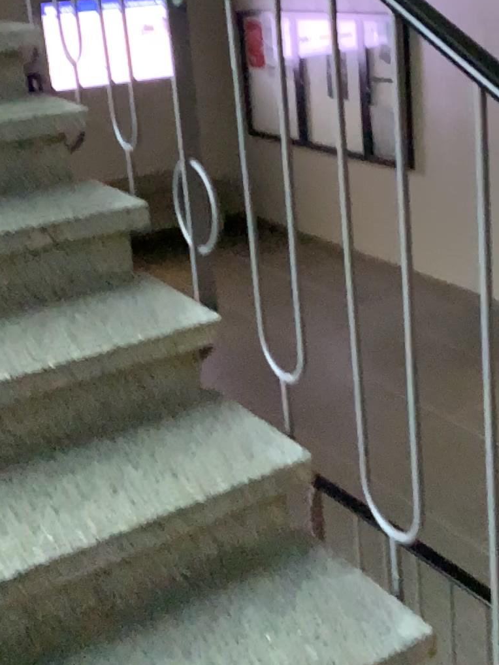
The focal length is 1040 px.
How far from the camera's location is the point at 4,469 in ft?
5.81

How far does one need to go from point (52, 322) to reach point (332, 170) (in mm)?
704

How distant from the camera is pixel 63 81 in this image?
2.08m

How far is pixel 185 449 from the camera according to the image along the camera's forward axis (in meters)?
1.80

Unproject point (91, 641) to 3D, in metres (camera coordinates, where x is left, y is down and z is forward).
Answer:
(0.23, 0.45, 1.59)

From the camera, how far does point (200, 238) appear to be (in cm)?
194

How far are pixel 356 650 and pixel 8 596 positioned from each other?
0.49 metres

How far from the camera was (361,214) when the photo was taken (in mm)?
1478

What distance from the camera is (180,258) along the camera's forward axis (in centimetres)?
215

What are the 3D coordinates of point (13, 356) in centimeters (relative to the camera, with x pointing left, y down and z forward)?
(40, 4, 181)

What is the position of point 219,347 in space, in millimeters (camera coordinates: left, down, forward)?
(57, 26, 2012)

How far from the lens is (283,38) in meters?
1.52

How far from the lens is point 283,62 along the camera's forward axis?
5.03 ft

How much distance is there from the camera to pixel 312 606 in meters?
1.61

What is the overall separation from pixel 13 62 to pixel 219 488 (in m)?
1.28
